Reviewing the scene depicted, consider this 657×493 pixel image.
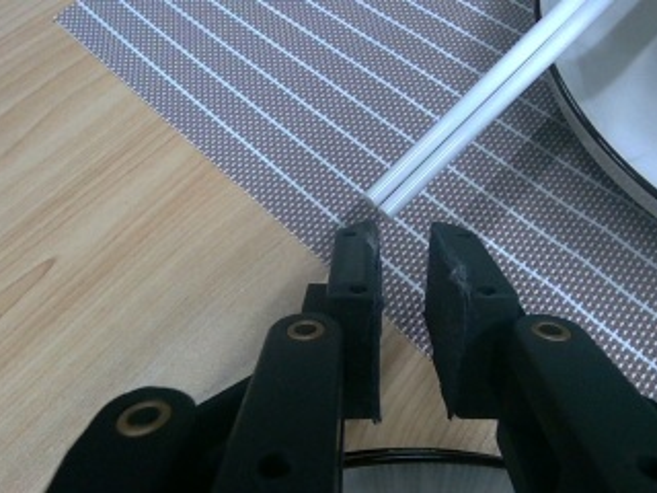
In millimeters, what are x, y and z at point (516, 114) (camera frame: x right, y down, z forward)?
(64, -45, 148)

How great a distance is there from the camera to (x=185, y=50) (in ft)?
0.592

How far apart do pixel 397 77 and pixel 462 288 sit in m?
0.108

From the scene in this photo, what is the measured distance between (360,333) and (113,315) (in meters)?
0.093

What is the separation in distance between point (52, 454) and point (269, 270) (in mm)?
76

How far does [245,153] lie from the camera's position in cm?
15.7

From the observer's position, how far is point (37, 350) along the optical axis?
13.8 centimetres

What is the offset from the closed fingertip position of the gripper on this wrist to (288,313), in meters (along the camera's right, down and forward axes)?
(-0.030, 0.012, 0.019)

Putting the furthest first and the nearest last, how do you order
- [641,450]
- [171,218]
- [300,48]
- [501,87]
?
[300,48], [171,218], [501,87], [641,450]

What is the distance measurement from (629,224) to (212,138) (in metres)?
0.139

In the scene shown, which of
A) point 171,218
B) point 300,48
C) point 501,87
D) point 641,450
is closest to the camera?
point 641,450

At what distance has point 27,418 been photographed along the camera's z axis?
0.428 ft

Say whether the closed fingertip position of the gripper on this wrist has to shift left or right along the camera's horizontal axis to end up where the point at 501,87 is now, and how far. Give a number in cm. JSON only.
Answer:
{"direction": "right", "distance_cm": 2.8}

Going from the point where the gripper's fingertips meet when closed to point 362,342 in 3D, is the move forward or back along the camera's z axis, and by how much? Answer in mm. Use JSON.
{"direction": "back", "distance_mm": 34}

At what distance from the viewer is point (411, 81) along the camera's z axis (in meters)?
0.159

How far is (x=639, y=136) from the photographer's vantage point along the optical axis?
0.422 ft

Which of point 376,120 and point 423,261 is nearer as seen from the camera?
point 423,261

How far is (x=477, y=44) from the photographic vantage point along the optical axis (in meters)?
0.162

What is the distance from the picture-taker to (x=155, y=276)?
143 mm

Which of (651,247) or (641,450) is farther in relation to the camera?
(651,247)

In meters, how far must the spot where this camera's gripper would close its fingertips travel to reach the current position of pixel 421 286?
0.019

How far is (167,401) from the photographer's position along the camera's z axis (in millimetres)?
62

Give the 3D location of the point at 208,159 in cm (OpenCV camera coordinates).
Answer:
(-4.1, -3.0, 15.8)

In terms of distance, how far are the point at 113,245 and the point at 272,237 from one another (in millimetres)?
52

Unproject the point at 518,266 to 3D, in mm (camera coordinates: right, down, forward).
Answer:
(56, 6, 127)

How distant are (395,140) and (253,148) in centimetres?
4.9

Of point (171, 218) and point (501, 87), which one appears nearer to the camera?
point (501, 87)
